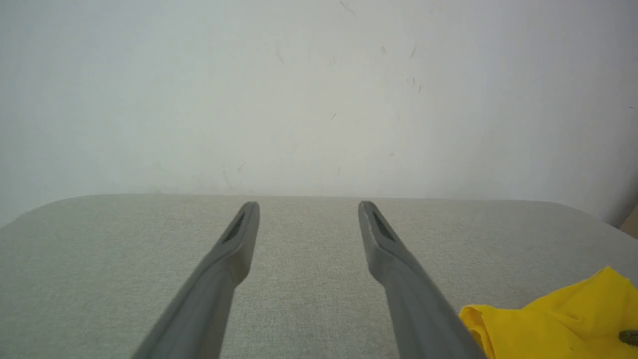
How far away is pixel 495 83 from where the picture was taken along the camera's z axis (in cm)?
53.0

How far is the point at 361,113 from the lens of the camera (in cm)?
52.9

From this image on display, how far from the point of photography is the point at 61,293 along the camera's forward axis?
221 mm

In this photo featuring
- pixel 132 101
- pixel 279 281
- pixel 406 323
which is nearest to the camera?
pixel 406 323

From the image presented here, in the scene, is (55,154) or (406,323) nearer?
(406,323)

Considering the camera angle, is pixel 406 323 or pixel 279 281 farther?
pixel 279 281

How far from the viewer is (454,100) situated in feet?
1.772

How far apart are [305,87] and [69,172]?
0.551 metres

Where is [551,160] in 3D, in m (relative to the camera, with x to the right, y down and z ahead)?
(0.645, -0.036, 0.655)

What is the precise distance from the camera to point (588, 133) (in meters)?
0.627

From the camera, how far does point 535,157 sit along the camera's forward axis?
0.643m

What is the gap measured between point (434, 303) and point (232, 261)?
5.7 centimetres

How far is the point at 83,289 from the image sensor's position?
0.746ft

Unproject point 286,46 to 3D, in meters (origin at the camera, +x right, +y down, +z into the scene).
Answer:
(-0.057, -0.232, 0.447)

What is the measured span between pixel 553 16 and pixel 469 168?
0.361 m

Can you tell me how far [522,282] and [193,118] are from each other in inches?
22.91

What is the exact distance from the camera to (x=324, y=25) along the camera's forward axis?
0.437 metres
